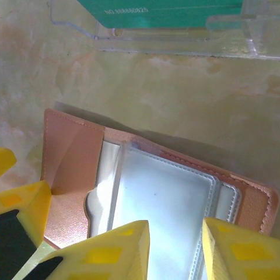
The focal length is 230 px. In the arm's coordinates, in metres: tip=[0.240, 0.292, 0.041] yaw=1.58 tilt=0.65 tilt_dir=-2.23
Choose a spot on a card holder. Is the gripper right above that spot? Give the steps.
Card holder: pixel (70, 170)
Spot straight below the gripper: (200, 210)
Error right in the image ≈ -0.094 m
Error up in the image ≈ 0.015 m
Image right, in the arm's axes = (cos(yaw), sin(yaw)) = (cos(1.58), sin(1.58)) = (-0.009, 1.000)
Image up, in the arm's axes = (-sin(yaw), cos(yaw)) = (-1.000, -0.009)
Move = error right * image right + error up * image up = -0.094 * (-0.009, 1.000) + 0.015 * (-1.000, -0.009) = (-0.014, -0.094) m
New position = tip + move = (0.240, 0.292) + (-0.014, -0.094) = (0.226, 0.198) m
Distance to move = sqrt((-0.014)^2 + (-0.094)^2) = 0.095 m
Lined up (within 0.02 m)? 0.095 >= 0.02, so no
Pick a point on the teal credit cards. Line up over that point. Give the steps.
Teal credit cards: pixel (170, 9)
Spot straight below the gripper: (200, 210)
Error right in the image ≈ -0.007 m
Error up in the image ≈ 0.095 m
Image right, in the arm's axes = (cos(yaw), sin(yaw)) = (cos(1.58), sin(1.58)) = (-0.009, 1.000)
Image up, in the arm's axes = (-sin(yaw), cos(yaw)) = (-1.000, -0.009)
Move = error right * image right + error up * image up = -0.007 * (-0.009, 1.000) + 0.095 * (-1.000, -0.009) = (-0.095, -0.008) m
New position = tip + move = (0.240, 0.292) + (-0.095, -0.008) = (0.145, 0.284) m
Distance to move = sqrt((-0.095)^2 + (-0.008)^2) = 0.095 m
Lined up before moving (within 0.02 m)? 0.095 >= 0.02, so no
